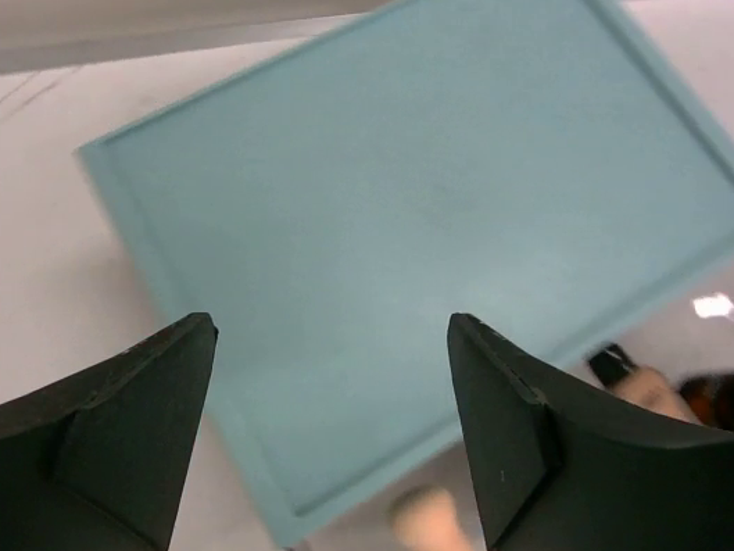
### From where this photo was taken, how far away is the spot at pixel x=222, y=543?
That's 15.3 in.

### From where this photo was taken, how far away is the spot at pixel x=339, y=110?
That's 11.9 in.

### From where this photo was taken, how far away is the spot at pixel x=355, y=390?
That's 10.4 in.

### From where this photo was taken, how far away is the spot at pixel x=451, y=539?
That's 11.4 in.

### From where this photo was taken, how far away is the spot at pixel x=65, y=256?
That's 17.1 in.

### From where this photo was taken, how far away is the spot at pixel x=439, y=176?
That's 11.7 in.

